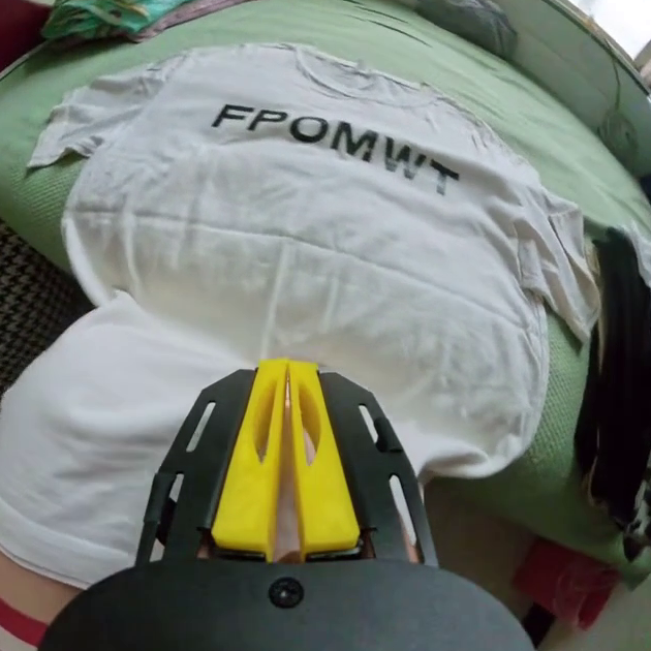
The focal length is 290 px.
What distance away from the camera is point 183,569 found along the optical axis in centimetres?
3.7

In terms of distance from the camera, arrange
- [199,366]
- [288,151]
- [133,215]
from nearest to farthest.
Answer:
[199,366] < [133,215] < [288,151]

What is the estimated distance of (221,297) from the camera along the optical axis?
21.2 centimetres

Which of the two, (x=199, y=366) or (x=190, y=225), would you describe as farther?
(x=190, y=225)

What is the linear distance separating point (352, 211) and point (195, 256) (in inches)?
5.21

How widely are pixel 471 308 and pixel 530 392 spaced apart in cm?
9.1

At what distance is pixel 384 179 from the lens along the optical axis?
25.9cm

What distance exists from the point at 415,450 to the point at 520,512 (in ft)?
0.597

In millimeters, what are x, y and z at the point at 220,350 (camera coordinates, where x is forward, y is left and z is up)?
(210, 80, -18)

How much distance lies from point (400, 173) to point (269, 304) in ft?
0.616

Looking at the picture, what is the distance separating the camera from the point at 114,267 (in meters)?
0.210

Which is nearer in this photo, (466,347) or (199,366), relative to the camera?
(199,366)

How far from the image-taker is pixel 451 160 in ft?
0.905

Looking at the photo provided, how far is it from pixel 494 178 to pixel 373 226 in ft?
0.575

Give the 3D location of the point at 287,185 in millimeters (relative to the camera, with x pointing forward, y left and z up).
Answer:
(234, 29, 121)

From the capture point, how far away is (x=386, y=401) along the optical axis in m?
0.212

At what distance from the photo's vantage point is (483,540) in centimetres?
57.1

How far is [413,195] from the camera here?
0.854ft

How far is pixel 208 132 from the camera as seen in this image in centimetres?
24.4

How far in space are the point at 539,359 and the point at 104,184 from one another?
1.421ft

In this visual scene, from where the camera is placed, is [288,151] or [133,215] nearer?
[133,215]

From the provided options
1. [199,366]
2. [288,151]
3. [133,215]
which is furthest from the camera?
[288,151]

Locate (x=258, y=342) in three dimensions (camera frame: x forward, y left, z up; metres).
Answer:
(0.211, 0.049, -0.012)
